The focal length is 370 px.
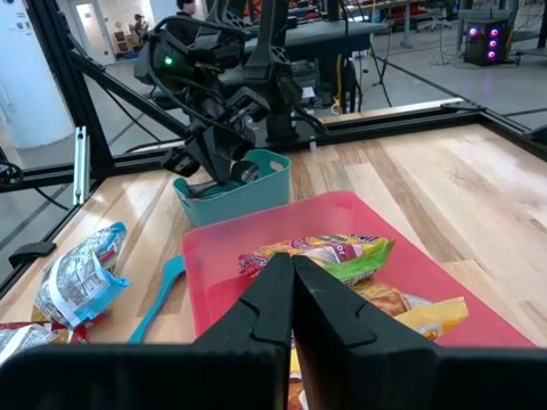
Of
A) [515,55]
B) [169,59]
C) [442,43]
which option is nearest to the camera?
[169,59]

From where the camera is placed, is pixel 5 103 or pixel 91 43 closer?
pixel 5 103

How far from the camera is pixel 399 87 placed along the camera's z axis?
3.948 metres

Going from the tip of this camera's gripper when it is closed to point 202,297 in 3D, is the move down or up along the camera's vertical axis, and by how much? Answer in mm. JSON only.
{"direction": "down", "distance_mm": 70}

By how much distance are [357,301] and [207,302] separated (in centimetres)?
32.3

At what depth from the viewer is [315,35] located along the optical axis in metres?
1.190

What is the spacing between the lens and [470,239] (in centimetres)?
41.1

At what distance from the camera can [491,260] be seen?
37.8 centimetres

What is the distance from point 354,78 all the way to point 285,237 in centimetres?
140.8

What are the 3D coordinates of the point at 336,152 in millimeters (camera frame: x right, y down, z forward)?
(113, -95, 677)

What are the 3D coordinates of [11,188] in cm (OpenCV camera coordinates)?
(-53.8, -3.4, 73.7)

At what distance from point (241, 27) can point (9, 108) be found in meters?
3.879

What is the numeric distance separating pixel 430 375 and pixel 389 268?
0.302 metres

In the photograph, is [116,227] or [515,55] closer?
[116,227]

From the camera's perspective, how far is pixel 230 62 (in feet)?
1.786

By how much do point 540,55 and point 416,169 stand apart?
4438 millimetres

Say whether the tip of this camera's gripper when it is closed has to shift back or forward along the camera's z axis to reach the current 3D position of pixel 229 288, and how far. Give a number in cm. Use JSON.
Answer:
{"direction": "forward", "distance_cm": 28.1}

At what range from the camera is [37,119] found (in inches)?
139.90

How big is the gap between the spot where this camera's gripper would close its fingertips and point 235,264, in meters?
0.296

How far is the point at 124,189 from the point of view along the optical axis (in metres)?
0.667

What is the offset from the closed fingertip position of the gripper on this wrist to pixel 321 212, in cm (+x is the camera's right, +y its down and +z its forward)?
(4.6, -1.1, 29.7)

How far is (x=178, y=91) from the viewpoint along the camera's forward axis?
1.745 feet

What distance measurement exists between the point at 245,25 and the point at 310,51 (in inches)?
26.37

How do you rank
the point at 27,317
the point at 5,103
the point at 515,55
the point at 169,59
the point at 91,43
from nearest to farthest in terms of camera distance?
the point at 27,317 < the point at 169,59 < the point at 5,103 < the point at 515,55 < the point at 91,43

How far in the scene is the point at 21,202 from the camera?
297.8 cm

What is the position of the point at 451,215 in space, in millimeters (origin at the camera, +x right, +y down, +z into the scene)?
(214, 13, 454)

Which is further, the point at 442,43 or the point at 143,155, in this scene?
the point at 442,43
